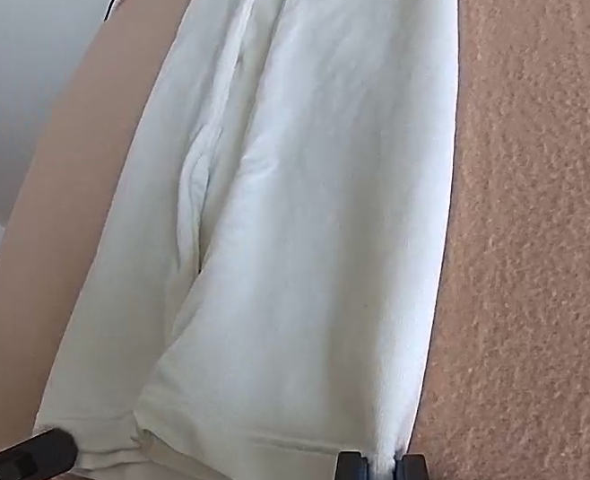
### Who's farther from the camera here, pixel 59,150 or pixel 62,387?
pixel 59,150

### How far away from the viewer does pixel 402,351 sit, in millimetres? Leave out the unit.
121

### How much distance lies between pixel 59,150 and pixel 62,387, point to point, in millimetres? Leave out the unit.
300

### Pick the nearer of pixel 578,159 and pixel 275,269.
pixel 578,159

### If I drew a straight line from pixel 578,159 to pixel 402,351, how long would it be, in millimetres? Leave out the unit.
63

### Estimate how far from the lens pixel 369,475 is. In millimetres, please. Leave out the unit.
111

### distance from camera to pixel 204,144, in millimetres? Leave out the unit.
229

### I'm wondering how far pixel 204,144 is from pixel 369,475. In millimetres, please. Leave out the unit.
158

